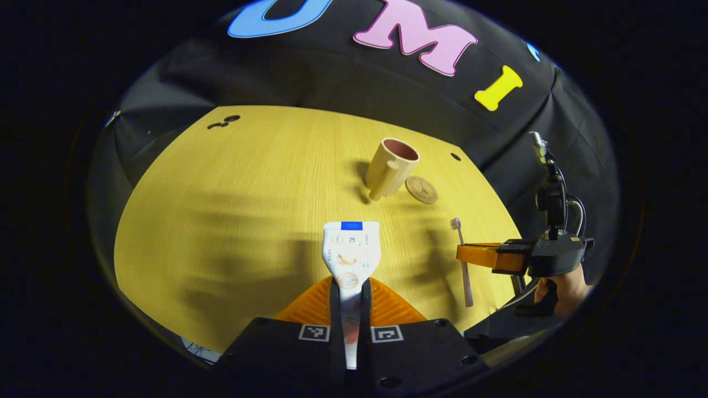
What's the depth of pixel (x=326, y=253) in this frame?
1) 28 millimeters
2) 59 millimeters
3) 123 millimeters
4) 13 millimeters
3) 123 millimeters
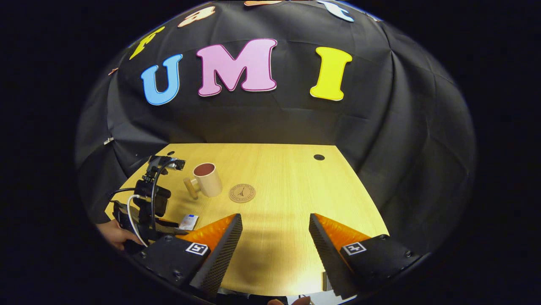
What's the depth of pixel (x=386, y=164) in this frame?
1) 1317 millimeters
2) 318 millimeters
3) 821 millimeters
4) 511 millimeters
4) 511 millimeters
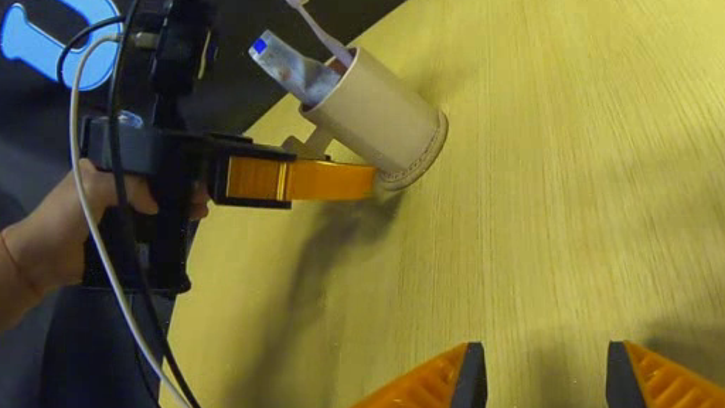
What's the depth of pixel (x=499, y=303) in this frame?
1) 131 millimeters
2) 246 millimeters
2) 246 millimeters
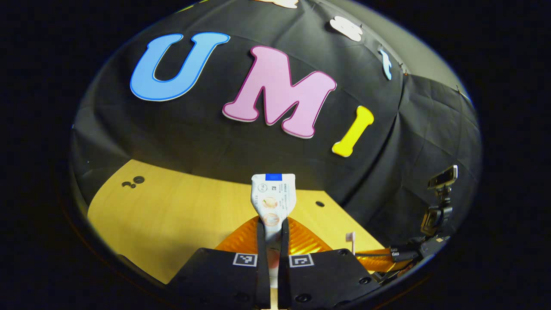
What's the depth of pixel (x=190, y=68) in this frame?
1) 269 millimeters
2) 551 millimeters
1) 269 millimeters
